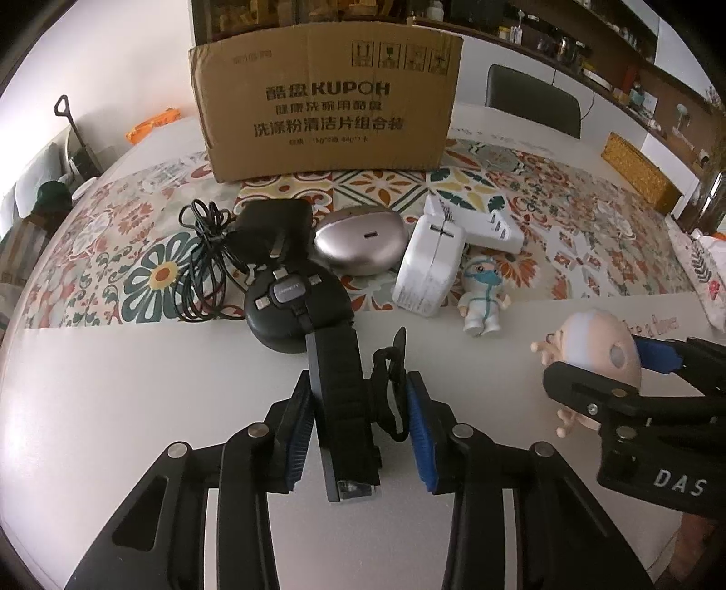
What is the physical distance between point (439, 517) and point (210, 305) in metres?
0.179

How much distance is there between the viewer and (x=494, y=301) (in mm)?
150

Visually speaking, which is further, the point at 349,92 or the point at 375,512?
the point at 349,92

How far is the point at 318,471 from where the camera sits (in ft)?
0.375

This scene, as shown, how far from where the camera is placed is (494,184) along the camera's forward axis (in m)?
0.263

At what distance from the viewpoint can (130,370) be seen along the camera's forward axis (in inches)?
5.27

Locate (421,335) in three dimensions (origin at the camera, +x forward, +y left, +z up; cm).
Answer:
(15.7, -3.5, -1.5)

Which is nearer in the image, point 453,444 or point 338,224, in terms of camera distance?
point 453,444

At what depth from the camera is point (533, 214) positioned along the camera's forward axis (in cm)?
23.6

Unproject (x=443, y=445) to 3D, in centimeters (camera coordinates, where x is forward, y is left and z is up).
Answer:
(7.4, -2.5, -4.1)

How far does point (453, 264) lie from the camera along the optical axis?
5.12 inches

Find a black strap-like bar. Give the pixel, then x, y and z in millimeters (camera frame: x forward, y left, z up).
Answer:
[338,399], at (103, 8, -35)

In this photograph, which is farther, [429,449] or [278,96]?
[278,96]

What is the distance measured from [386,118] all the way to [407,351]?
0.195 m

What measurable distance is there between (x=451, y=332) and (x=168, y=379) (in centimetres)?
17.2

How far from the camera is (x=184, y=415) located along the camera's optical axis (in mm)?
123

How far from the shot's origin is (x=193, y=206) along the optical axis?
17.0cm

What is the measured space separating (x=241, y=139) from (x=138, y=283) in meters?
0.154
